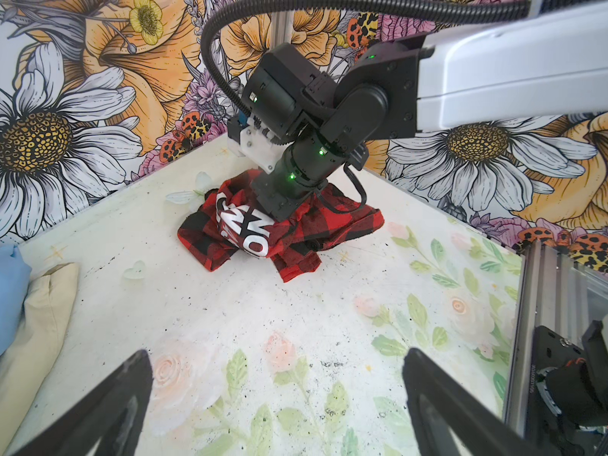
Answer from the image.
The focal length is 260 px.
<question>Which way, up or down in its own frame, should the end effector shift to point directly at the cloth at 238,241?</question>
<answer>down</answer>
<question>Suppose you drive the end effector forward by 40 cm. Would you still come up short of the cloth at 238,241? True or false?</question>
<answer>false</answer>
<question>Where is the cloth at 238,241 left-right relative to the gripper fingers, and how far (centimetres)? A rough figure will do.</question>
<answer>left by 6 cm</answer>
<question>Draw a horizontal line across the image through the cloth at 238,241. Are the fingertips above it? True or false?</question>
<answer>false</answer>
